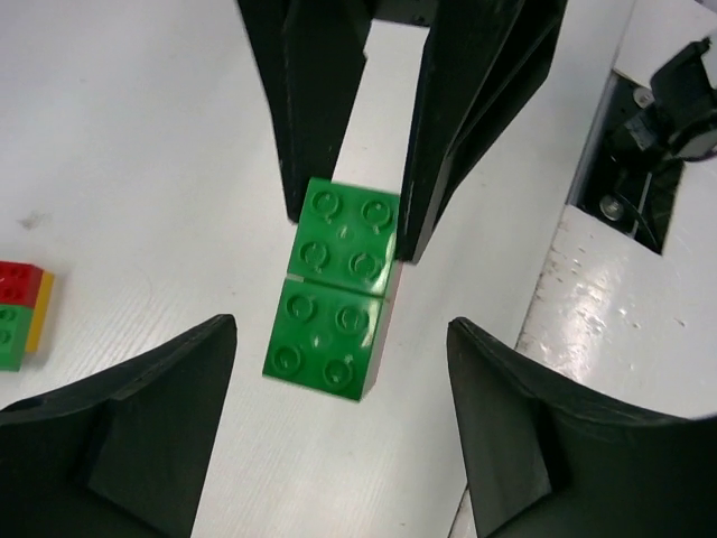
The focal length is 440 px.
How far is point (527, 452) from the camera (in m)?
0.080
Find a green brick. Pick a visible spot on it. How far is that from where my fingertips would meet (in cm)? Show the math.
Where the fingertips would meet: at (338, 325), depth ~ 14.9 cm
Green brick: at (16, 318), depth ~ 31.1 cm
Forward = object depth - fingertip depth = 31.1 - 14.9 = 16.2 cm
Right of the fingertips ~ -23.8 cm
Down from the fingertips ~ 1.4 cm
Straight-line distance = sqrt(forward**2 + right**2 + down**2) = sqrt(16.2**2 + (-23.8)**2 + 1.4**2) = 28.8 cm
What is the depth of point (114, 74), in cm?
40.5
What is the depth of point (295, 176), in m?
0.136
